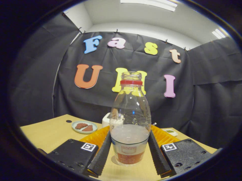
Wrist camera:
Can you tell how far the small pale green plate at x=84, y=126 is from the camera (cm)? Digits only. 52.1
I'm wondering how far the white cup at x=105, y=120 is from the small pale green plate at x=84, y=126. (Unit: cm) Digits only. 24.5
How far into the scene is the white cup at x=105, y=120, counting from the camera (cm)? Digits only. 42.5
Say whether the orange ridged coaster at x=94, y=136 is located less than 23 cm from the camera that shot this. yes
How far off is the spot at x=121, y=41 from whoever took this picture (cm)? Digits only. 92.5
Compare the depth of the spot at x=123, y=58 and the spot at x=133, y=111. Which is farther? spot at x=123, y=58
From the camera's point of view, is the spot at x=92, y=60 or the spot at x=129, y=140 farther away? spot at x=92, y=60
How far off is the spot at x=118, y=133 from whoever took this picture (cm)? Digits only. 9.3
